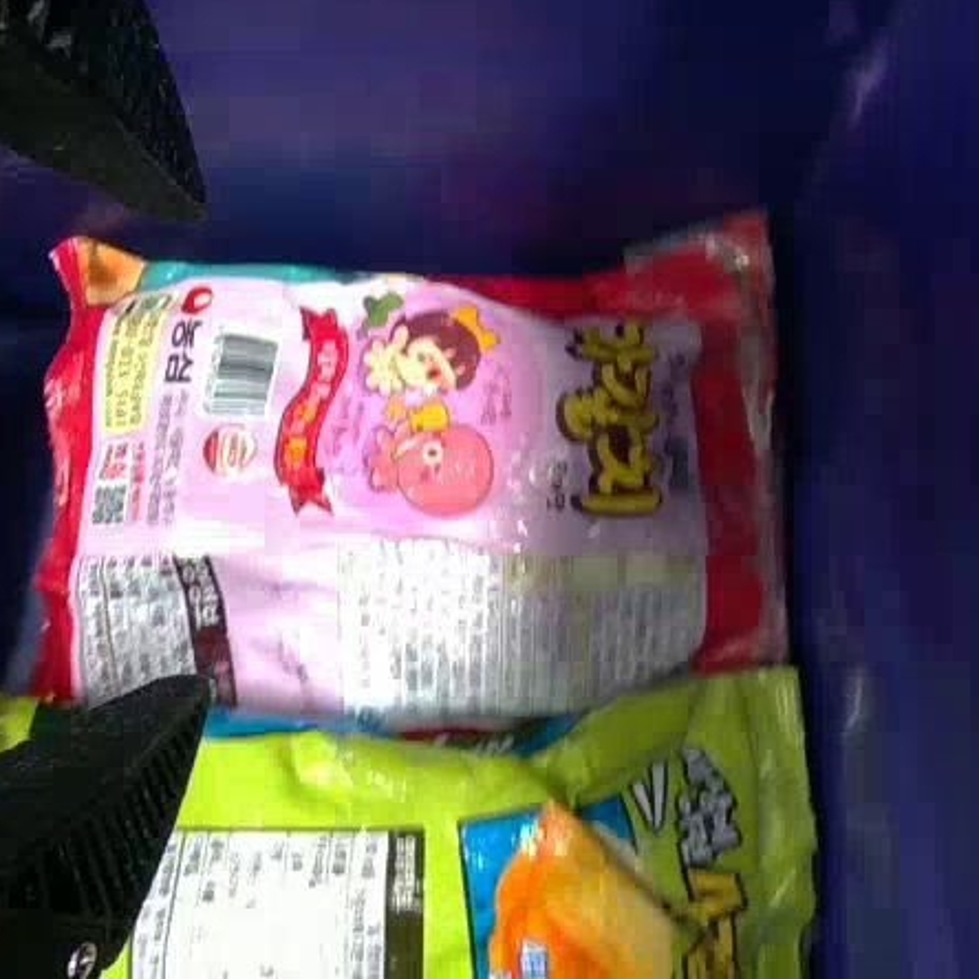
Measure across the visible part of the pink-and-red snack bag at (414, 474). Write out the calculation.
Actual span ≈ 21.6 cm
Edges: (56, 487), (770, 463)
Span in pixels = √((770 - 56)² + (487 - 463)²) = 714 px
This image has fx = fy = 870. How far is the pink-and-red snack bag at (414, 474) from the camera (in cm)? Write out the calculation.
Distance = focal length × actual span / span in pixels = 870 × 21.6 / 714 = 26.3 cm
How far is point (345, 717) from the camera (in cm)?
24.5
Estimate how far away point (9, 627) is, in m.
0.299
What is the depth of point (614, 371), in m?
0.260
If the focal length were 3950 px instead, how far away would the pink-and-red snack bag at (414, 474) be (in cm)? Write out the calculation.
Distance = focal length × actual span / span in pixels = 3950 × 21.6 / 714 = 119.5 cm
